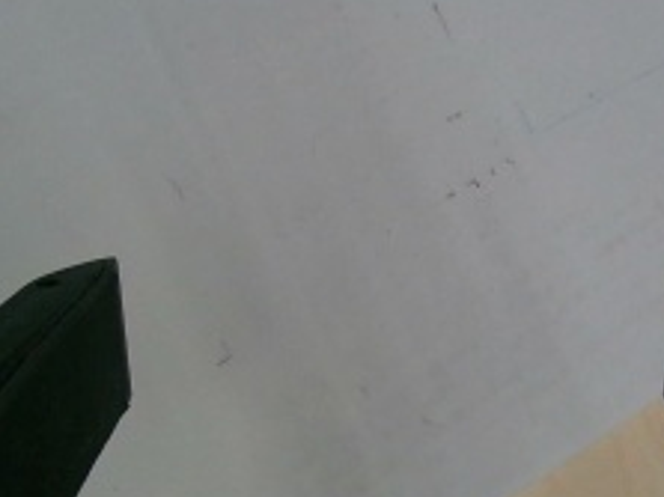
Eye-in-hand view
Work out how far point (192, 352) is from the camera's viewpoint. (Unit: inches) 9.2
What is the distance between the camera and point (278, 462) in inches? 9.3
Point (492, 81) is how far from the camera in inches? 10.3
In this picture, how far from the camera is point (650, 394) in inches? 10.5
